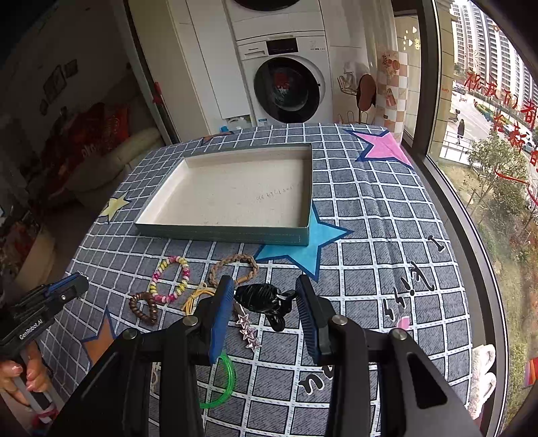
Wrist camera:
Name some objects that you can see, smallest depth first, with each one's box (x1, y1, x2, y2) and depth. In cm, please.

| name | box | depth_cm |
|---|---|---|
| green bangle | [200, 351, 236, 409] | 16.8 |
| brown braided bracelet | [129, 292, 157, 325] | 21.9 |
| brown braided bracelet | [208, 254, 259, 288] | 24.8 |
| colorful beaded bracelet | [149, 256, 190, 304] | 26.5 |
| shallow rectangular box | [135, 143, 312, 245] | 33.9 |
| white washing machine | [238, 32, 333, 126] | 105.4 |
| beige sofa | [66, 127, 164, 213] | 111.8 |

